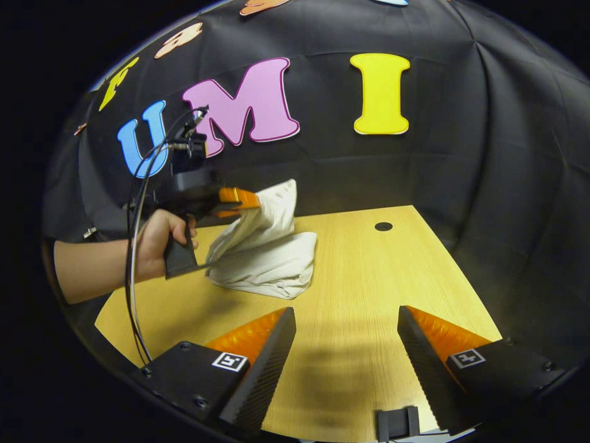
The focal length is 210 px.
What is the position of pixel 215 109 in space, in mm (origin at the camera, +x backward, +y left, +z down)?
(-498, 264, -375)

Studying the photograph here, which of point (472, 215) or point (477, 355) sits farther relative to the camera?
point (472, 215)

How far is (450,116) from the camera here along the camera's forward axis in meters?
0.40

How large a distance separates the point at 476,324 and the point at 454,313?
5.3cm

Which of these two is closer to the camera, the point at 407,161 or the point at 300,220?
the point at 407,161

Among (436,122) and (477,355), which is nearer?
(477,355)

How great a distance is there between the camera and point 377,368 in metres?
0.21

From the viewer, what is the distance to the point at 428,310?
27.0 centimetres

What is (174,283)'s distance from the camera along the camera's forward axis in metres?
0.54

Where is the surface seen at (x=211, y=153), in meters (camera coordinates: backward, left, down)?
(-0.602, 0.286, -0.248)

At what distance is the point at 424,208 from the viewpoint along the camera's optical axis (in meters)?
0.62

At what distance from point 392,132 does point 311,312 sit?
0.55 m

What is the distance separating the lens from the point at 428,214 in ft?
2.05

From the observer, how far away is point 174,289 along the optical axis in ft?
1.69

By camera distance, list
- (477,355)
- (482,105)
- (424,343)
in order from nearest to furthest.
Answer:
(477,355), (424,343), (482,105)

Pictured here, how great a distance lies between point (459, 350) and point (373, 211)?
0.66 meters

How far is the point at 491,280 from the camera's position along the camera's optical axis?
1.325 feet

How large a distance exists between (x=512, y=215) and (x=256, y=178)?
0.80 metres

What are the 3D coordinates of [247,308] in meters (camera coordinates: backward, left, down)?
(-0.401, 0.113, 0.211)

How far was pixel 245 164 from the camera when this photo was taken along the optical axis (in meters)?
0.62

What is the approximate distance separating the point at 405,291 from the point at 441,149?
49.7 cm

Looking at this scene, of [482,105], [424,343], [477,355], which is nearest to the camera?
[477,355]

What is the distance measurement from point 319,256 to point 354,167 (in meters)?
0.32
